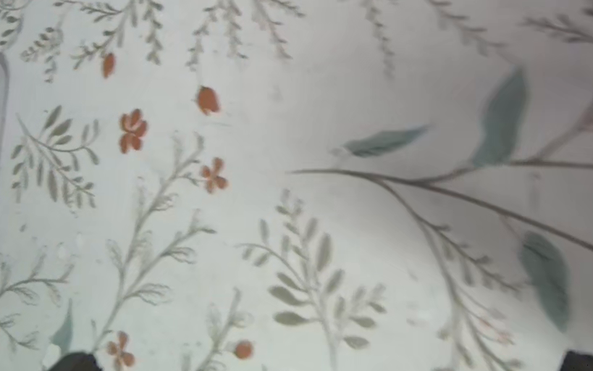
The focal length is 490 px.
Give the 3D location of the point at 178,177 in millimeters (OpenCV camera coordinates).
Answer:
(-44, -5, 191)

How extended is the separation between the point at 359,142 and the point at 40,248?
0.523ft

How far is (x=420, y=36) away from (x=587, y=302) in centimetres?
8.1

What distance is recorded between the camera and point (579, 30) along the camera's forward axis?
0.397ft

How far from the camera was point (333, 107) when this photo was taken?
158 millimetres

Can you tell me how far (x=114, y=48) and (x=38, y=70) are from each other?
0.167 ft

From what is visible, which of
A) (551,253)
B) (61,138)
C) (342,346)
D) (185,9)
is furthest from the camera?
(61,138)

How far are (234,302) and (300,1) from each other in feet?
0.330

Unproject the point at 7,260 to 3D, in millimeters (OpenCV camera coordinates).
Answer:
(-134, 30, 244)

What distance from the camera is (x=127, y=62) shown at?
205 mm

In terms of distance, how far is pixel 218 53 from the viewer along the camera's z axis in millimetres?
182

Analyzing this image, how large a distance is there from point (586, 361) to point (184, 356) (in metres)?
0.137

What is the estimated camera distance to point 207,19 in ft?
0.604

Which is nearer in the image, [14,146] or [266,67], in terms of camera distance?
[266,67]

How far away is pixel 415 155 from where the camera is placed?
14.5 cm

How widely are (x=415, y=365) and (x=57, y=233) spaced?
162 mm

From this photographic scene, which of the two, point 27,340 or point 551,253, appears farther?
point 27,340

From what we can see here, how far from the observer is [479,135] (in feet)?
0.443

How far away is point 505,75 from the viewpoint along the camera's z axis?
0.131 metres

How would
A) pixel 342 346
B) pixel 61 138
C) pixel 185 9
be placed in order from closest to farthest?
pixel 342 346 → pixel 185 9 → pixel 61 138

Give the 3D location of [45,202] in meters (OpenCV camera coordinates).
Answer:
(-0.111, 0.005, 0.230)

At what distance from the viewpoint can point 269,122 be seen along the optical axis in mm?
171

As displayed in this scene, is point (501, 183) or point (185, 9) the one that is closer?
point (501, 183)
